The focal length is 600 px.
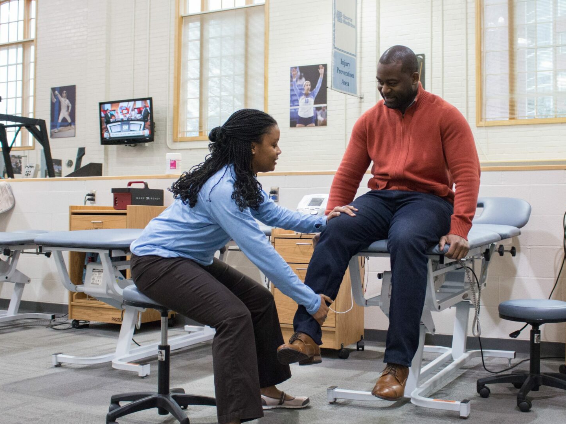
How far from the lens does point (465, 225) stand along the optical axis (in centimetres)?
230

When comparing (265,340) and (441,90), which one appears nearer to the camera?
(265,340)

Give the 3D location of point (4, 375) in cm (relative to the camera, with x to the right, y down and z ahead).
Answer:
(-144, 85, 319)

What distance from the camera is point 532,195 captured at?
11.6 feet

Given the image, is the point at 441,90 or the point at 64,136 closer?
the point at 441,90

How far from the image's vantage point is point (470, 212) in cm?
232

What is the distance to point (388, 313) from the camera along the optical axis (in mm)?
2309

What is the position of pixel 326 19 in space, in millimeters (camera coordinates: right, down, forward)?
(510, -2285, 7044)

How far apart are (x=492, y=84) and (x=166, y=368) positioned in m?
5.09

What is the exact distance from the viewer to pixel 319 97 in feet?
23.2

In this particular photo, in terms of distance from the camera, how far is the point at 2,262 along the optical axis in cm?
476

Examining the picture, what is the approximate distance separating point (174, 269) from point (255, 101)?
576 centimetres

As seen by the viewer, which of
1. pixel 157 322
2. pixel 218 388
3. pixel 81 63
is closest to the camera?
pixel 218 388

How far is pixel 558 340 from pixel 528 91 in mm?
3495

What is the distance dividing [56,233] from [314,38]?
4.59 metres

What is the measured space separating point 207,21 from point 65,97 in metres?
2.44

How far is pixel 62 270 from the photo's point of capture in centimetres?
358

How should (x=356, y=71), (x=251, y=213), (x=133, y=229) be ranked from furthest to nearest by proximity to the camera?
(x=356, y=71) > (x=133, y=229) > (x=251, y=213)

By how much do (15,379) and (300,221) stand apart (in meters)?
1.76

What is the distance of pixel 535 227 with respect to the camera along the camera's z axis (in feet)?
11.6

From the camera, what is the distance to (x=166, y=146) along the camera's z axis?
8.14 meters

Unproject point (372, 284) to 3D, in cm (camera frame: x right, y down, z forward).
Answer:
(61, 49, 404)

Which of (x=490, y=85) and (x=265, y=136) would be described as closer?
(x=265, y=136)
